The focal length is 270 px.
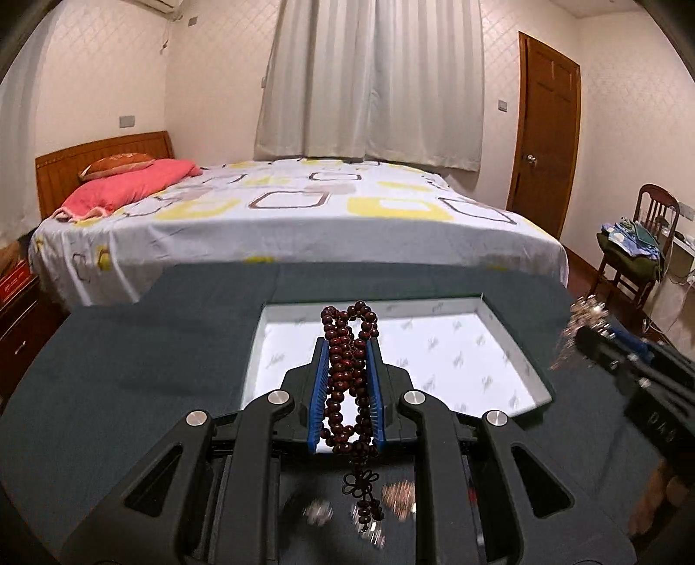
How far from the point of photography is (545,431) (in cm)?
20.1

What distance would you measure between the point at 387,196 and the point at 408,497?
0.755 meters

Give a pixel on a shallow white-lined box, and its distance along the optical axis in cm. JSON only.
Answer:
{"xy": [461, 361], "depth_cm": 30.5}

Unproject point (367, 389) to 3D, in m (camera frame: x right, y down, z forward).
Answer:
(0.008, 0.046, 0.108)

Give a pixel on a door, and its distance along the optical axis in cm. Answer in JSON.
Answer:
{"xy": [547, 131], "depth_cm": 156.4}

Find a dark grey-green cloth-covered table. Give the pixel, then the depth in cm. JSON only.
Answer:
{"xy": [130, 370], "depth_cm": 24.7}

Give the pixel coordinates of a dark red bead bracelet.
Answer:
(350, 383)

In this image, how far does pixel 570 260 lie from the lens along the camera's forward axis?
2.006 metres

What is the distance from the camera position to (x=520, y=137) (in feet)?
5.364

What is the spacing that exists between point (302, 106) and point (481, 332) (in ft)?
6.022

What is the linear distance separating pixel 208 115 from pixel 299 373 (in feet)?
7.328

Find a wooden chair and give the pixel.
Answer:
[628,269]

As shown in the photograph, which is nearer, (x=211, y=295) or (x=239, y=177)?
(x=211, y=295)

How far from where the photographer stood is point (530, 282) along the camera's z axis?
0.517 m

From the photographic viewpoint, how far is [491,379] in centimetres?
27.6

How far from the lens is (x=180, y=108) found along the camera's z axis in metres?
1.494

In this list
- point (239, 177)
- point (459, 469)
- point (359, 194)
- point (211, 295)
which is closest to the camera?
point (459, 469)

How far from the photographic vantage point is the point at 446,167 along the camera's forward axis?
1.796 metres

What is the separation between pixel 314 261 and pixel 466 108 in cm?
181.2

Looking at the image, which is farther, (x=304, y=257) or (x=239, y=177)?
(x=239, y=177)

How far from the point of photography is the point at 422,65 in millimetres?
1369

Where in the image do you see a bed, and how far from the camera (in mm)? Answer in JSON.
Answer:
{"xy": [282, 209], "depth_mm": 633}

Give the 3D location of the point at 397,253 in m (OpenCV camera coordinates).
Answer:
(0.107, -0.059, 0.578)
